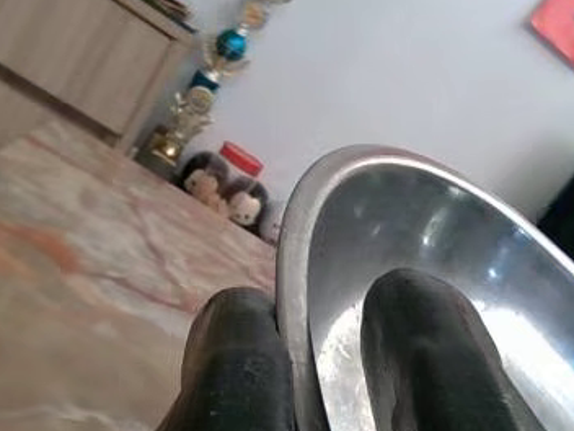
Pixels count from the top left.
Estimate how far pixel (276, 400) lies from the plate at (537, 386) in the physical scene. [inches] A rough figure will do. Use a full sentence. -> A string stretched from the plate at (537, 386) to pixel (276, 400) would measure 6 inches.
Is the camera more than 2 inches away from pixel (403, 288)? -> Yes.
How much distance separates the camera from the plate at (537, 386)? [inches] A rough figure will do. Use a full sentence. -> The depth of the plate at (537, 386) is 8 inches.
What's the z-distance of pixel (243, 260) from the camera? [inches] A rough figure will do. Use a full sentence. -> The distance from the camera to pixel (243, 260) comes out to 29 inches.
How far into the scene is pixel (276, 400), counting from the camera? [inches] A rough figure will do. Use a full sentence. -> In this image, the depth of pixel (276, 400) is roughly 3 inches.
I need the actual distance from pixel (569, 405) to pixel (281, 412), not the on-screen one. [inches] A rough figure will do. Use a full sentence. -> A string stretched from pixel (569, 405) to pixel (281, 412) would measure 7 inches.
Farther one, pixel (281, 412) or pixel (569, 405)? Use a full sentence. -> Checking pixel (281, 412) against pixel (569, 405), the farther from the camera turns out to be pixel (569, 405).
